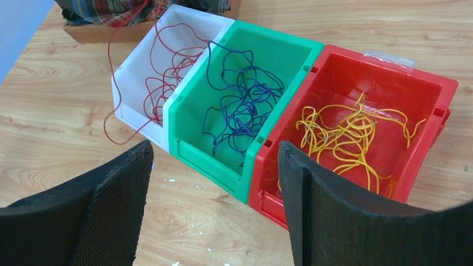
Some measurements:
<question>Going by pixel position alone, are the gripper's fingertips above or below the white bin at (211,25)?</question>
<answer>below</answer>
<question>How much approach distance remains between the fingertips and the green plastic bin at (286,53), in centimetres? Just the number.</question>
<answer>19.3</answer>
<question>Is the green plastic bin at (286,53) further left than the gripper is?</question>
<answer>no</answer>
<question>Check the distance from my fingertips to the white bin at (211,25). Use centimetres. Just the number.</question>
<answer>28.5</answer>
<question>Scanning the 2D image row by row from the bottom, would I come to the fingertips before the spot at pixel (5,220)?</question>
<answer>no</answer>
